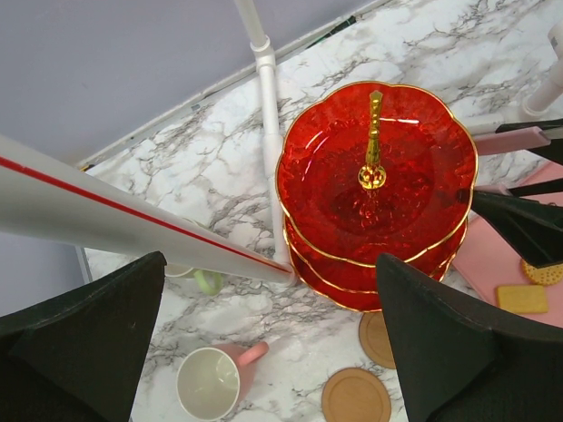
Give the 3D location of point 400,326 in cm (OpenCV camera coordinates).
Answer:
(4.0, 3.8, 11.7)

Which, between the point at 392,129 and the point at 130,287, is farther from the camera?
the point at 392,129

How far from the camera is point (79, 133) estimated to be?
2.021 ft

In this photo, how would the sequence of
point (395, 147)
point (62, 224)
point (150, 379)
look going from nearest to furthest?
point (62, 224) → point (395, 147) → point (150, 379)

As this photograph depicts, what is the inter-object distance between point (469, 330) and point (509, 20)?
659 millimetres

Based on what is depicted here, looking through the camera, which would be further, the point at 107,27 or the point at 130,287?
the point at 107,27

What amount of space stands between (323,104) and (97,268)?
497mm

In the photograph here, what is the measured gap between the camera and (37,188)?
96mm

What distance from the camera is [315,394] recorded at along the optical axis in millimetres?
482

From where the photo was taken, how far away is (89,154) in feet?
2.19

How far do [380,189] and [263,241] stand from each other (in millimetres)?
291

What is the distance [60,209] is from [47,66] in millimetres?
497

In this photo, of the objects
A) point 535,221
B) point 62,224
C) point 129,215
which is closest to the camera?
point 62,224

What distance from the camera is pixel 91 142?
2.121ft

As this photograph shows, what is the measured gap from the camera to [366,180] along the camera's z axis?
0.28 meters

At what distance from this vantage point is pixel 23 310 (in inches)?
3.44

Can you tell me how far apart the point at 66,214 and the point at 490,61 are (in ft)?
2.06

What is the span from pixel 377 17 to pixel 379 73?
0.11 metres

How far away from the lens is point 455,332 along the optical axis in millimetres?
79

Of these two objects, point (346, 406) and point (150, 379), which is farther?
point (150, 379)

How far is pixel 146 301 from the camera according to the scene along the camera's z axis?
0.13 meters

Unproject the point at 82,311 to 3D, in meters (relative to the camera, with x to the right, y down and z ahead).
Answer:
(-0.050, 0.025, 0.089)

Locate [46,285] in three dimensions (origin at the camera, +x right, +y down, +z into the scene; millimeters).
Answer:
(-378, 120, 570)
